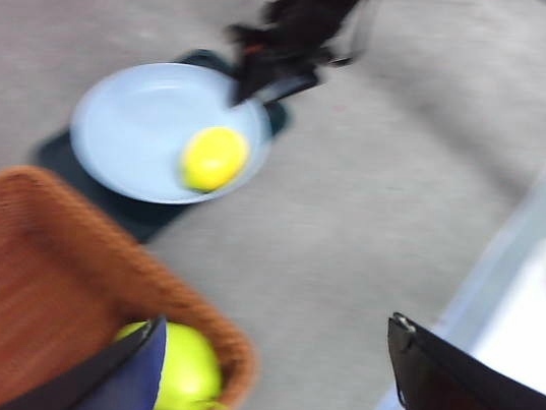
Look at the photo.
Scanning this image right to left, as in Arabic, would you reach the brown wicker basket located at x=44, y=271 before or after the centre?
Answer: after
Sorting the image centre and the brown wicker basket located at x=44, y=271 by x descending, which comes first, the centre or the object?
Answer: the centre
